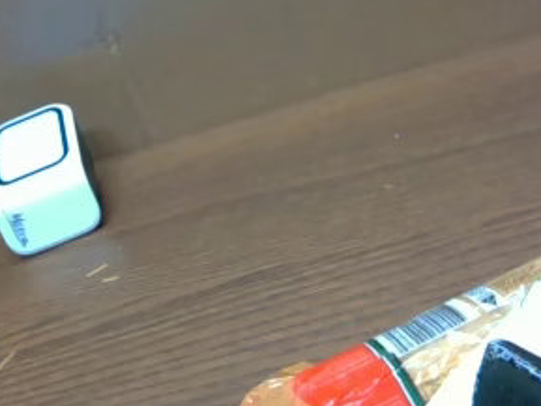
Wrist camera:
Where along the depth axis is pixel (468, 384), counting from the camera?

25.3 cm, roughly.

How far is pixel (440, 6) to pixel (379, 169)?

About 20.1 cm.

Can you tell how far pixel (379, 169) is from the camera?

Pixel (379, 169) sits about 48.3 cm away.

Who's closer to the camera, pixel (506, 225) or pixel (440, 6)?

Pixel (506, 225), by the look of it.

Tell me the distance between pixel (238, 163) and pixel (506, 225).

Close to 24.3 cm.

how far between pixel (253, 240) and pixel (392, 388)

roughly 19.3 cm

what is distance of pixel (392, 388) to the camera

The depth is 27.6 cm.

